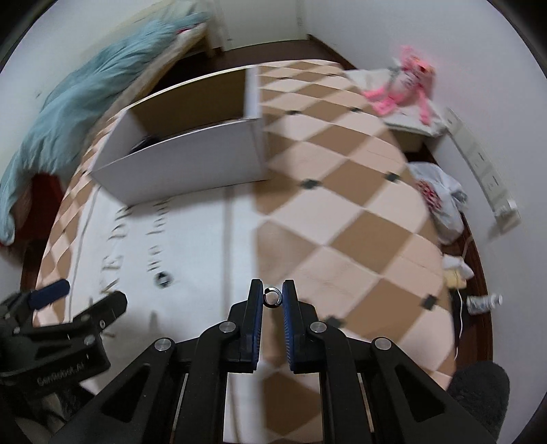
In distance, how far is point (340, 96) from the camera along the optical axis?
0.246 metres

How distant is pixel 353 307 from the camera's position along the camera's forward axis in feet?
0.454

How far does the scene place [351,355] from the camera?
61mm

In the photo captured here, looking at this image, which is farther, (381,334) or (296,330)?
(381,334)

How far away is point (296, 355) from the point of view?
2.68 inches

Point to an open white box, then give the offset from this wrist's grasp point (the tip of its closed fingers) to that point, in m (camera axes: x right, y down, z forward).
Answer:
(191, 153), offset (-0.066, -0.100, 0.024)

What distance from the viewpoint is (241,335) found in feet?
0.256

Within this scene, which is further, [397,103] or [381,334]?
[397,103]

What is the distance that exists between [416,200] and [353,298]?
0.369 feet

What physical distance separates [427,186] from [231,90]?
53.7 cm

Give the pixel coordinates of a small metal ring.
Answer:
(272, 297)

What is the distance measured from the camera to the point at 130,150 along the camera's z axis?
8.36 inches

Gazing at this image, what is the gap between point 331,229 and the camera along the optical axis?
6.53 inches

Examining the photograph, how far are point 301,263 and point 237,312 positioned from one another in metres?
0.076

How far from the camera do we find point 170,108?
21.4 centimetres

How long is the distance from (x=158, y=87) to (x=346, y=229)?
2116 millimetres

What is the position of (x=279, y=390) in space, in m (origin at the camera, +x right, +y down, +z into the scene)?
(0.006, 0.113, 0.120)

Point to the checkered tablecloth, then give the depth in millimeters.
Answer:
(342, 212), 171 millimeters

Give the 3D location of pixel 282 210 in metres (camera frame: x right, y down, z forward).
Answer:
(0.009, -0.019, 0.179)

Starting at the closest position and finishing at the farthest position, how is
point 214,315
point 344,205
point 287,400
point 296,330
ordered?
point 296,330 → point 287,400 → point 214,315 → point 344,205
